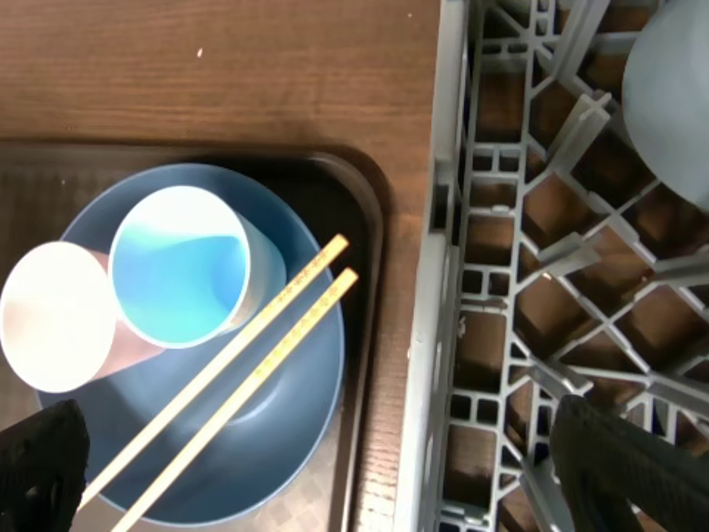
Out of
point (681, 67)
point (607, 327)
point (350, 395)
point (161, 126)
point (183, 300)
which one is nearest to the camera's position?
point (681, 67)

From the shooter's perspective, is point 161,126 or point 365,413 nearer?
point 365,413

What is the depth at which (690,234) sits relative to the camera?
25.9 centimetres

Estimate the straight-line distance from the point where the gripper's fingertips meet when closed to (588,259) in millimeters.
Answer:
165

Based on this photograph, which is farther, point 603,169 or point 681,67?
point 603,169

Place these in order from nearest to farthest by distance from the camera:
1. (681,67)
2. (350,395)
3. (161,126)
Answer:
(681,67)
(350,395)
(161,126)

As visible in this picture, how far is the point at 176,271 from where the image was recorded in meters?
0.26

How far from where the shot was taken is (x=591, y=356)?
0.26 meters

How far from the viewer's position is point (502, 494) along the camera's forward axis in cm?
25.2

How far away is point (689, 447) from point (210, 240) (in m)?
0.27

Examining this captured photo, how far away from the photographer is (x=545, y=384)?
0.806 ft

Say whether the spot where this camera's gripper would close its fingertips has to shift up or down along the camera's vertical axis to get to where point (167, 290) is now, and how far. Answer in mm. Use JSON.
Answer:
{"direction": "up", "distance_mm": 21}

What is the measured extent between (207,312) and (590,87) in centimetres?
24.8

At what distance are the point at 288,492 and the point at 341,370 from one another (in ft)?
0.35

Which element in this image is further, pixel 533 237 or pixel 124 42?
pixel 124 42

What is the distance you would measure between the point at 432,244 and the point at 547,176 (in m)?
0.11

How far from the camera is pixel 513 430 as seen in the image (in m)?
0.26

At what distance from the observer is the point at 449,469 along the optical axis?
0.27 meters

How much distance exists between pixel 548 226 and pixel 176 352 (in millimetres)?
240

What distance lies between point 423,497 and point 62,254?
20.6 centimetres

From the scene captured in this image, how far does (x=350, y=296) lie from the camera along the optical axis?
28.9 cm

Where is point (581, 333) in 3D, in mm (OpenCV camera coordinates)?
(114, 34, 254)

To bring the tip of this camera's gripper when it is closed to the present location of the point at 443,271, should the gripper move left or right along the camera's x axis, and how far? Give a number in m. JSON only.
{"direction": "right", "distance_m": 0.043}

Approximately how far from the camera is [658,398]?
0.24 metres

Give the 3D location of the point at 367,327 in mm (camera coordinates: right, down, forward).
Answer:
(7, 36, 285)

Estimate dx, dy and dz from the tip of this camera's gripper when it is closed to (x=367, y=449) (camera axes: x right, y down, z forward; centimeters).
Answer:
(1.6, 7.3, 18.8)

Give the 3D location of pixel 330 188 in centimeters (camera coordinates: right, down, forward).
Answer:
(-1.6, -4.9, 30.1)
